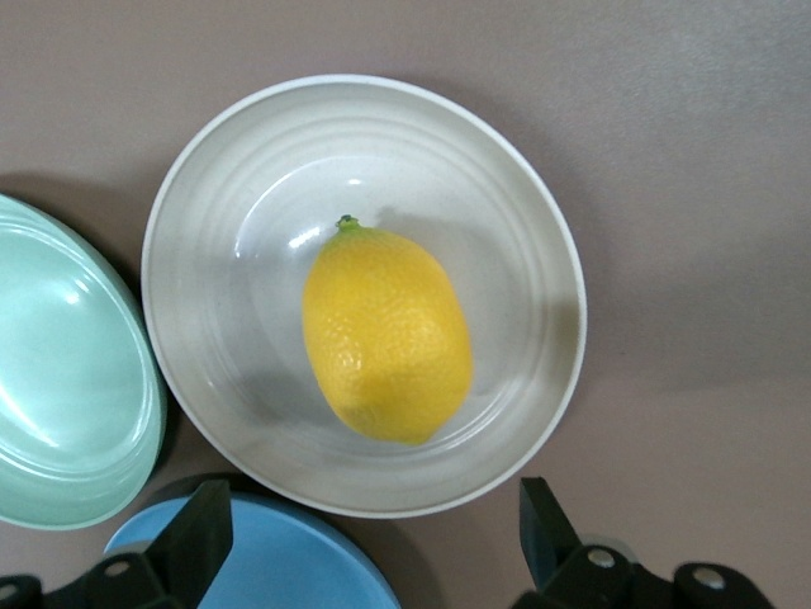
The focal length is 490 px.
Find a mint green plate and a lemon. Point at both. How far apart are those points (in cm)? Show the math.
Mint green plate: pixel (83, 393), depth ~ 27.9 cm
Lemon: pixel (387, 336), depth ~ 16.8 cm
Gap across the image ~ 18.4 cm
Depth gap = 27.9 - 16.8 = 11.1 cm
Straight-line distance = sqrt(gap across the image**2 + depth gap**2) = sqrt(18.4**2 + 11.1**2) = 21.5 cm
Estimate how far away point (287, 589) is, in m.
0.29
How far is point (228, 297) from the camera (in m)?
0.24
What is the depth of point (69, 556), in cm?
33.2
